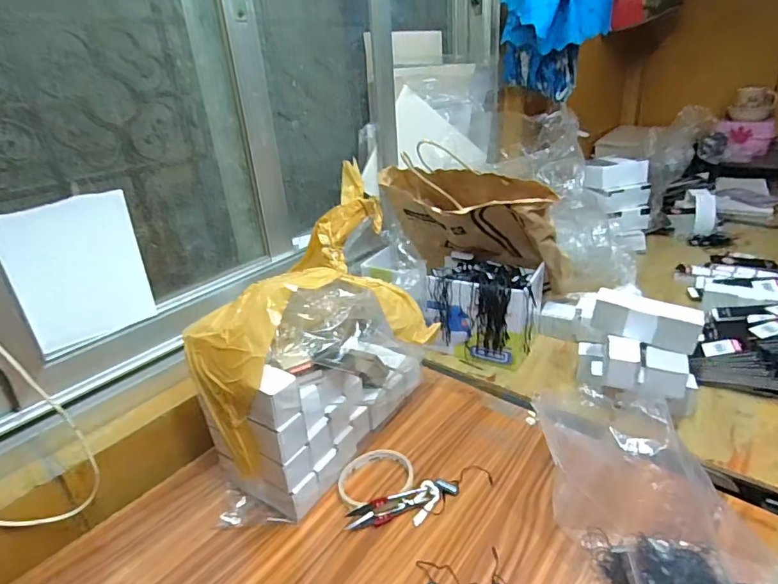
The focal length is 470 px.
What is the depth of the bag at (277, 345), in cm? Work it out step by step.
Opposite edges: (350, 162), (288, 519)
Actual span ≈ 43.0 cm
Span in the image = √((350 − 288)² + (519 − 162)²) = 362 px
Depth = focal length × actual span / span in the image = 470 × 43.0 / 362 = 55.8 cm
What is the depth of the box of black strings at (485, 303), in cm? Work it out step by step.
Opposite edges: (424, 310), (540, 310)
Actual span ≈ 18.7 cm
Span in the image = 540 − 424 = 116 px
Depth = focal length × actual span / span in the image = 470 × 18.7 / 116 = 75.8 cm
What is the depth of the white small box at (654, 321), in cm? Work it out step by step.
Opposite edges: (593, 307), (701, 332)
Actual span ≈ 14.3 cm
Span in the image = √((701 − 593)² + (332 − 307)²) = 111 px
Depth = focal length × actual span / span in the image = 470 × 14.3 / 111 = 60.5 cm
